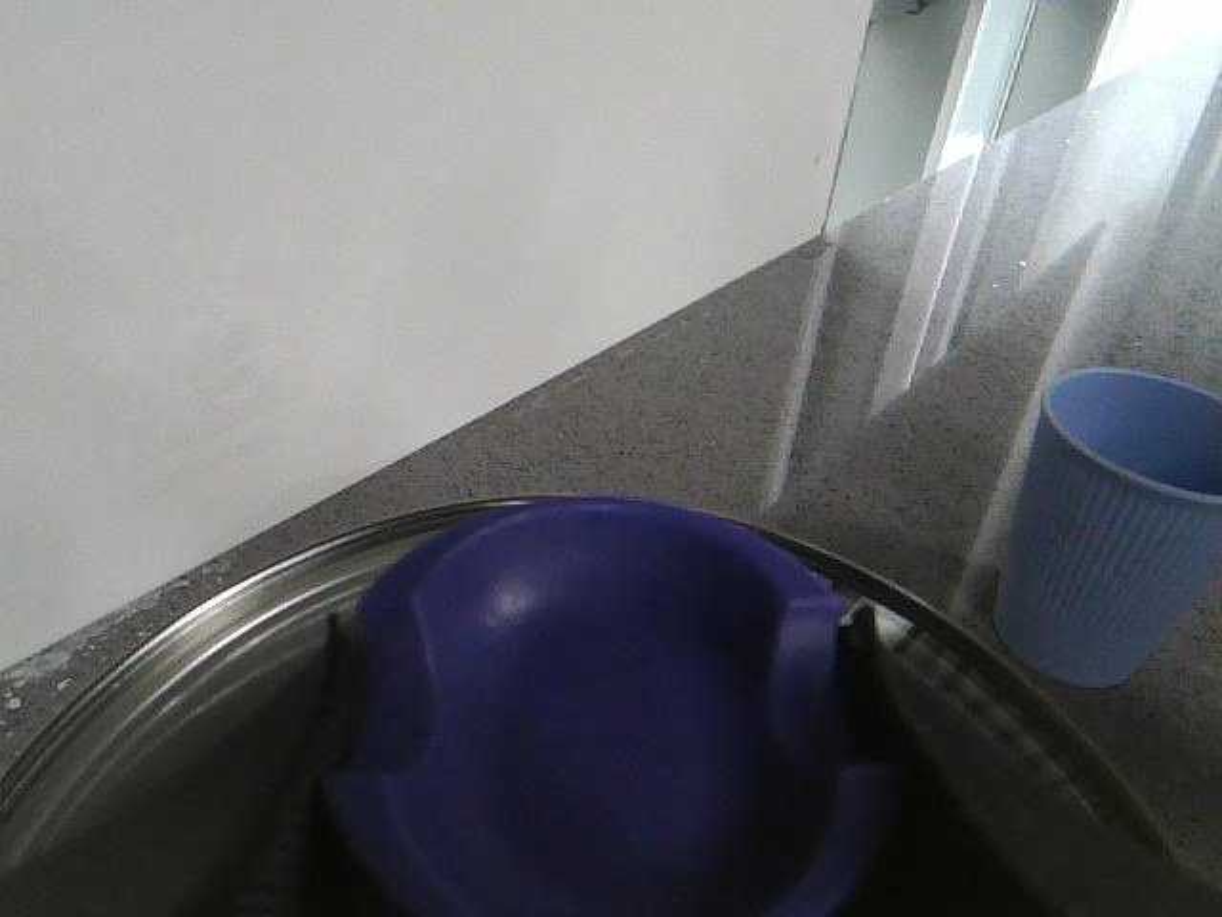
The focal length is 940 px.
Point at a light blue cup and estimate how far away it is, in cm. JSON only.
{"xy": [1117, 524], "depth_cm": 32.7}
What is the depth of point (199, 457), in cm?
35.7
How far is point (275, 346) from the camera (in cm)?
35.8
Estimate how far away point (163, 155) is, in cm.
29.4
